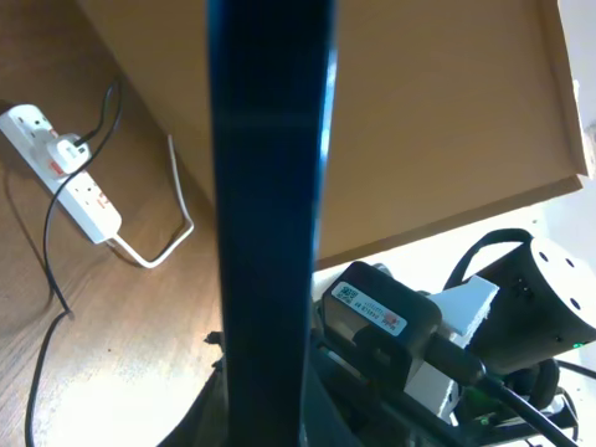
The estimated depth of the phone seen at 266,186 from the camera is 1.9 in.
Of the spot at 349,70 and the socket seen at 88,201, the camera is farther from the spot at 349,70.
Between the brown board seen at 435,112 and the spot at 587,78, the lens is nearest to the brown board seen at 435,112.
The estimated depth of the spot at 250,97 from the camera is 1.7 in.
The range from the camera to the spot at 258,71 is 1.6 in.
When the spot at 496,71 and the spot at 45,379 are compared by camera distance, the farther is the spot at 496,71.
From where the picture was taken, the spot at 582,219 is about 91.7 in away.
